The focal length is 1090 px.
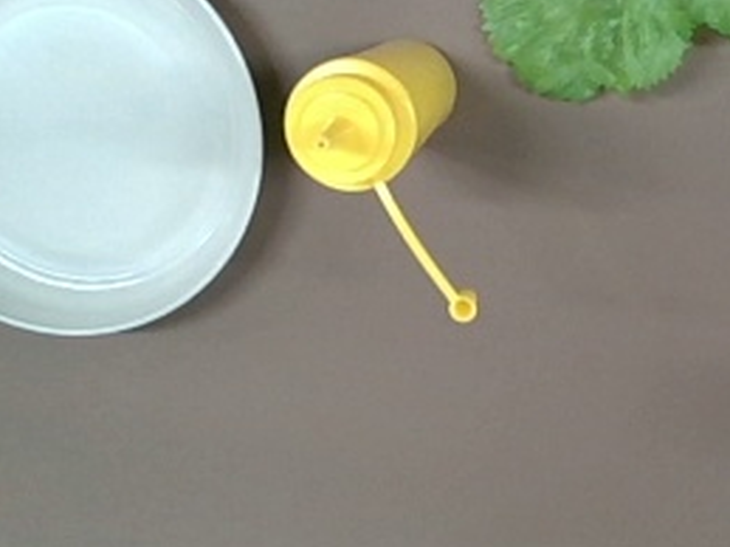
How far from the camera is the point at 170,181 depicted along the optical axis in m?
0.556

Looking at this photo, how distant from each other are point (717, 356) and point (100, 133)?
324mm

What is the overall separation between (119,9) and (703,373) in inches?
13.18

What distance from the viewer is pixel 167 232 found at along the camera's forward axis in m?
0.561

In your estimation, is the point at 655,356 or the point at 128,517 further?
the point at 128,517

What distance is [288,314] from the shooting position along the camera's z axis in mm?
570

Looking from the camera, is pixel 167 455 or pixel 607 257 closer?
pixel 607 257

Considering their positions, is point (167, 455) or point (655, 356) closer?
point (655, 356)

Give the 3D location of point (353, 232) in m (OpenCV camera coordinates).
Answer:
(-0.004, -0.021, 0.551)

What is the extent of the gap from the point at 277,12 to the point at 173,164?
0.298ft

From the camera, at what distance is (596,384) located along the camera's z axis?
1.801ft

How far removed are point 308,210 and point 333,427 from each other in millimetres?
116

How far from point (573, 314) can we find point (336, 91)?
0.694 feet

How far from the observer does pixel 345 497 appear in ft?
1.949

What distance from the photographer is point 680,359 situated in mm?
536

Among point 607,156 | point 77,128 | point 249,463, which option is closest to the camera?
point 607,156

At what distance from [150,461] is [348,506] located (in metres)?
0.107

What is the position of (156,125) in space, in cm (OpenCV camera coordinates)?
(-9.9, -7.2, 54.9)

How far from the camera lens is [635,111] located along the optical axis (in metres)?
0.507

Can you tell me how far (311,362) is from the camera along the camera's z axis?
0.576 m

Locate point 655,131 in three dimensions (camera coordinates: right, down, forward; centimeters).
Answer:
(13.9, -6.8, 50.8)

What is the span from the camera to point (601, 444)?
558mm

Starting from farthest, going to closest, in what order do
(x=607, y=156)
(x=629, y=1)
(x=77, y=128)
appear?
(x=77, y=128) → (x=607, y=156) → (x=629, y=1)
